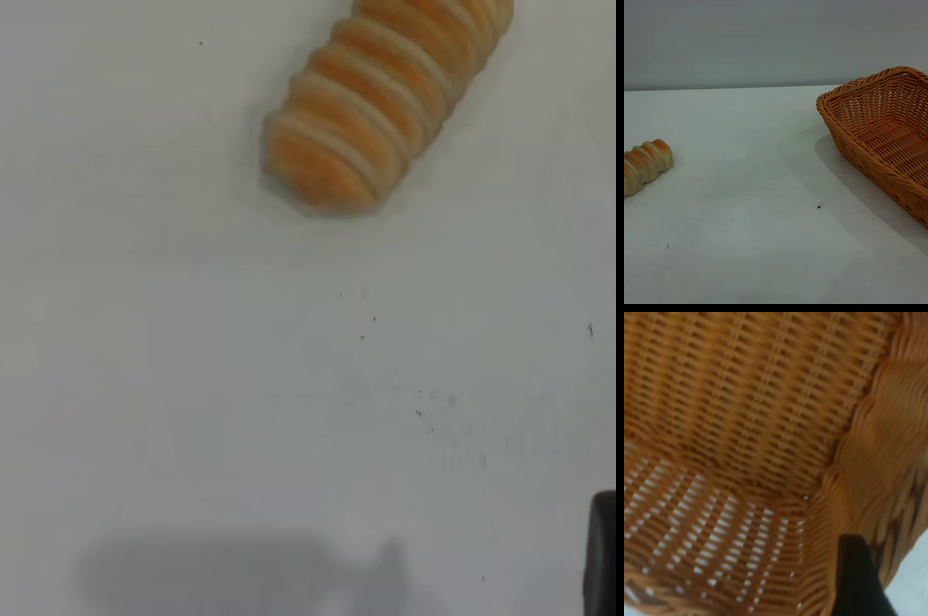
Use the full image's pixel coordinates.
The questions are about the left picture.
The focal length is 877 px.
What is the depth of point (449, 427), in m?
0.39
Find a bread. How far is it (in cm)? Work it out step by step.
Position in the image: (381, 100)
Opposite edges: (330, 37), (440, 128)
Size in pixels = sqrt((440 - 330)^2 + (128 - 37)^2) = 143 px
Real size ≈ 6.2 cm
Distance = focal length * real size / size in pixels = 877 * 6.2 / 143 = 38.0 cm
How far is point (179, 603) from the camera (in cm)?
35.1
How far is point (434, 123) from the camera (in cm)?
39.5
